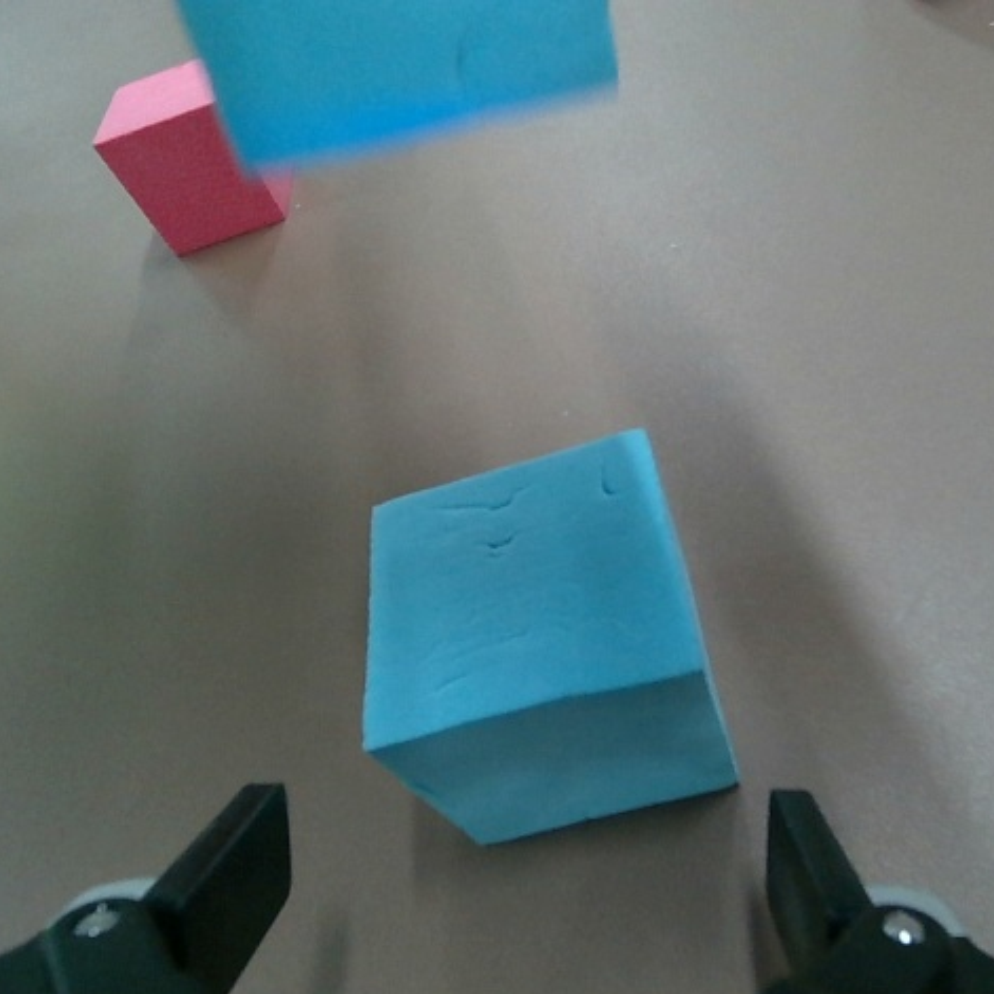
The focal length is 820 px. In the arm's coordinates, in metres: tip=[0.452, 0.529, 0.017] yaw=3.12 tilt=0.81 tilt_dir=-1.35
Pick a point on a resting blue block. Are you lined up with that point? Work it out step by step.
Resting blue block: pixel (539, 695)
Where the gripper would land, going straight down: (576, 849)
Offset right in the image ≈ 0.009 m (measured parallel to the ground, though from here the point appears left of the landing spot)
Offset up in the image ≈ 0.009 m
Image right, in the arm's axes = (cos(yaw), sin(yaw)) = (cos(3.12), sin(3.12)) = (-1.000, 0.022)
Image up, in the arm's axes = (-sin(yaw), cos(yaw)) = (-0.022, -1.000)
Move = offset right × image right + offset up × image up = 0.009 × (-1.000, 0.022) + 0.009 × (-0.022, -1.000) = (-0.009, -0.009) m
New position = tip + move = (0.452, 0.529) + (-0.009, -0.009) = (0.443, 0.520) m
Length of the move = √((-0.009)² + (-0.009)²) = 0.013 m
Lined up (within 0.02 m)? 0.013 < 0.02, so yes
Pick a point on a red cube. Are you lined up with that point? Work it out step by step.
Red cube: pixel (159, 138)
Where the gripper would land, going straight down: (576, 849)
Offset right in the image ≈ -0.172 m
Offset up in the image ≈ 0.298 m
Image right, in the arm's axes = (cos(yaw), sin(yaw)) = (cos(3.12), sin(3.12)) = (-1.000, 0.022)
Image up, in the arm's axes = (-sin(yaw), cos(yaw)) = (-0.022, -1.000)
Move = offset right × image right + offset up × image up = -0.172 × (-1.000, 0.022) + 0.298 × (-0.022, -1.000) = (0.165, -0.302) m
New position = tip + move = (0.452, 0.529) + (0.165, -0.302) = (0.617, 0.227) m
Length of the move = √(0.165² + (-0.302)²) = 0.344 m
Lined up (within 0.02 m)? 0.344 ≥ 0.02, so no
